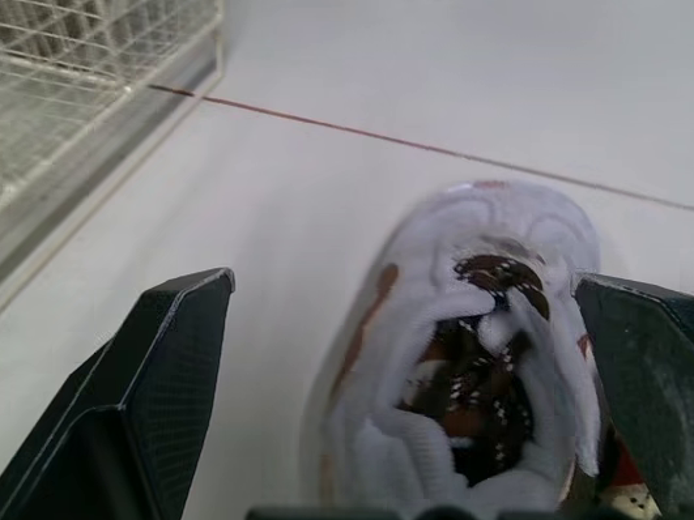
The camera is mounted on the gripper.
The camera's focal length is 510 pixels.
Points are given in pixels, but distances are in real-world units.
(1) How far is the spot at pixel (339, 211) from the spot at pixel (450, 218)?
Solution: Roughly 6.5 cm
(2) quick q: the spot at pixel (450, 218) farther from cam than the spot at pixel (260, 76)?
Solution: No
(3) Find the depth of the spot at pixel (642, 231).
Solution: Roughly 21.5 cm
